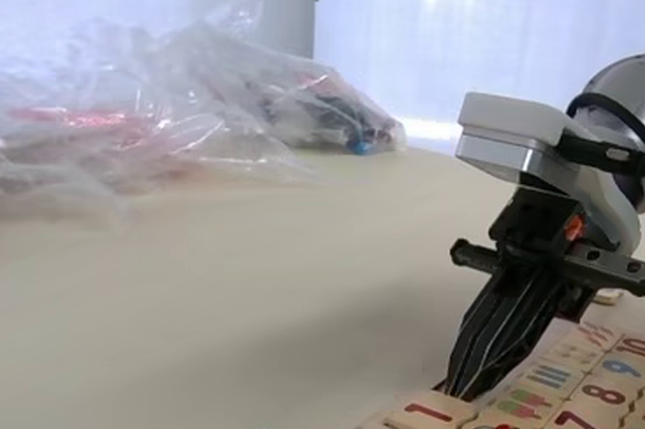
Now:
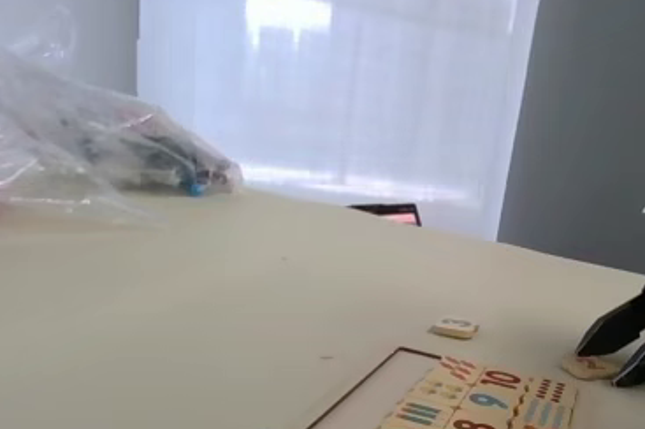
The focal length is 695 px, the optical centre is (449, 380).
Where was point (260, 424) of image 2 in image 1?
[398, 376]
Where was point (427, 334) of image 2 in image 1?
hidden
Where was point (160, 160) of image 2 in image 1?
[331, 120]
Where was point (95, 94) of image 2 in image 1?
[277, 58]
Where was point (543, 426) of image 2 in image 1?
out of view
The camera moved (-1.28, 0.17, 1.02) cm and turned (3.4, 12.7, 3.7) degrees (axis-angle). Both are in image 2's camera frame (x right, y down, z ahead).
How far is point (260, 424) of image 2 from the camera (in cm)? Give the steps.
In image 1: (398, 376)
Lens distortion: small
Corrected for the turn = (398, 376) rotated by (-3.4, -12.7, -3.7) degrees = (239, 427)
Parallax in x = 239 - 260 = -21 px
Pixels from centre = 239 - 449 = -210 px
Depth = (focal length * move right - pixels from centre * move ahead) / parallax = (695 * (-1.28) - (-210) * 1.02) / (-21) = (-889.6 - (-214.2)) / (-21) = -675.4 / (-21) = 32.2 cm
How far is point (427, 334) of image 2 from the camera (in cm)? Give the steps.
In image 1: hidden, so can't triangulate
Estimated depth ≈ 49.0 cm
